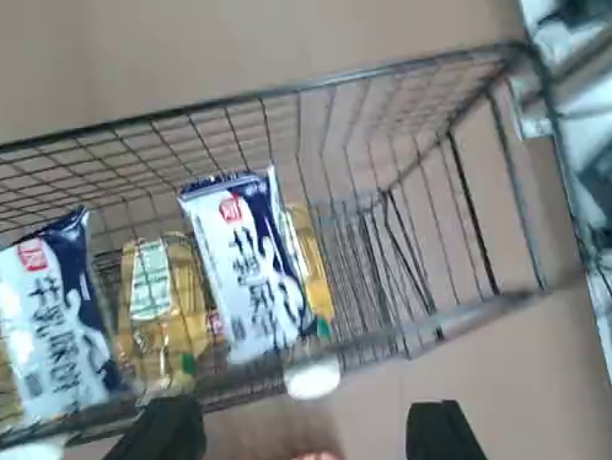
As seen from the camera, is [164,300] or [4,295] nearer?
[4,295]

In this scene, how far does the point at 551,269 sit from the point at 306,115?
381mm

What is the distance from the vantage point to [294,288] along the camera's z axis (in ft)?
0.742

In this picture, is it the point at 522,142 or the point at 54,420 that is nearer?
the point at 54,420

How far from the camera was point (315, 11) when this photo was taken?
631mm

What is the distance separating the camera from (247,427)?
0.575 meters

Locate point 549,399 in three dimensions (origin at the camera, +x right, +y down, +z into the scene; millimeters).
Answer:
(321, 222, 589)

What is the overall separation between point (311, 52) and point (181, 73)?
16.6 cm

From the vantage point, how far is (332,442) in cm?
57.6

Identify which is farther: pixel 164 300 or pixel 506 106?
pixel 506 106

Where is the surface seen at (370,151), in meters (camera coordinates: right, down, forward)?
(0.083, -0.100, 0.614)

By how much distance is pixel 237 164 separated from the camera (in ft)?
1.993

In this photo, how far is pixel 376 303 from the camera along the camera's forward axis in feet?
1.956

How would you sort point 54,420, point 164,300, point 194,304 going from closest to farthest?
1. point 54,420
2. point 164,300
3. point 194,304

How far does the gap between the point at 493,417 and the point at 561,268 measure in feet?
0.710

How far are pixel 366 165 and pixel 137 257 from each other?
32.1cm

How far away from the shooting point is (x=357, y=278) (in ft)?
1.964

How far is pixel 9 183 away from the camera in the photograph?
595mm

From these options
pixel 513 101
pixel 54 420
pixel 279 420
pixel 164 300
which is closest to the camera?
pixel 54 420

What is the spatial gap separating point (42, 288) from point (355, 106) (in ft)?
1.564

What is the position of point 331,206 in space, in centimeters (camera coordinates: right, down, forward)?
(3.3, -3.0, 60.5)

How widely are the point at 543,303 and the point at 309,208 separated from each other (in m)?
0.334

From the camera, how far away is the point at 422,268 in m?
0.601
